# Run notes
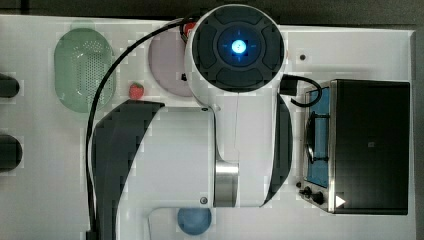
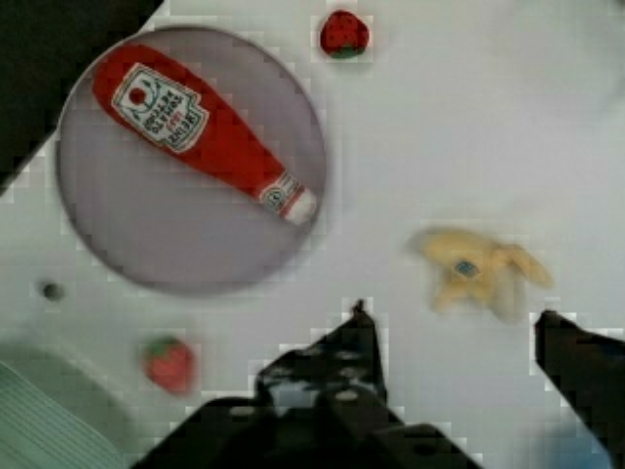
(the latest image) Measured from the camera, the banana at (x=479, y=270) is 58.3 centimeters away.
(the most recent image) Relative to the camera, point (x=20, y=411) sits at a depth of 58.6 centimeters.
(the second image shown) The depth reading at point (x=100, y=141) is 58.7 centimeters.
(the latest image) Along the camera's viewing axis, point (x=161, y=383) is 57.4 centimeters out.
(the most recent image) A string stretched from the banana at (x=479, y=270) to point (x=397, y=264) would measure 8.0 centimeters.
